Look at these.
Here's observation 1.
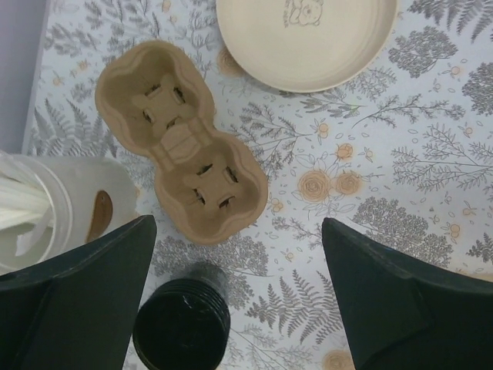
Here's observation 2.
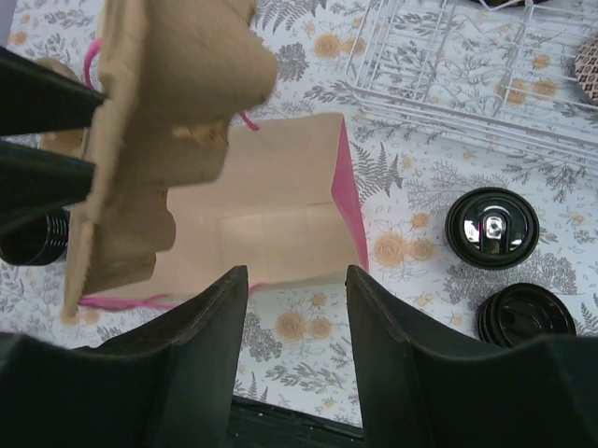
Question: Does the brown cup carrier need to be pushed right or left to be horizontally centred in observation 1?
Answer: right

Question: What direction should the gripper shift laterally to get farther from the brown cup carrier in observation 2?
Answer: right

